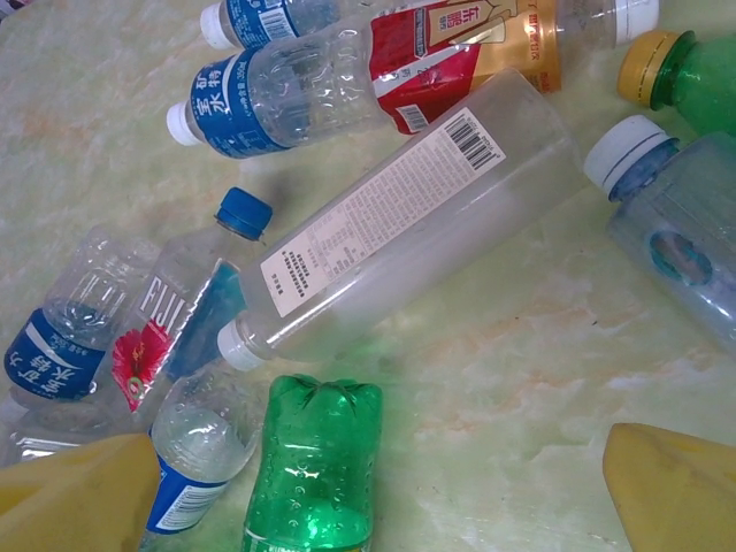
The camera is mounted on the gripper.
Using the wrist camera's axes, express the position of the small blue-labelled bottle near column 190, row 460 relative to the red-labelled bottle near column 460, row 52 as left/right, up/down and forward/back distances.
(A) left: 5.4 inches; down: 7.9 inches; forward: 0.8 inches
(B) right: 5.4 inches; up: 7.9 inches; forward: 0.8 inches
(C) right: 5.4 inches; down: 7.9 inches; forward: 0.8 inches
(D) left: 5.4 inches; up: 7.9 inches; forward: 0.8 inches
(A)
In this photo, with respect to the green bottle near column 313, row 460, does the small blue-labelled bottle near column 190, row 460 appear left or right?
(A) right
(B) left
(B)
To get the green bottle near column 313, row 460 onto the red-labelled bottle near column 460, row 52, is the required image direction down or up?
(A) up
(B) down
(A)
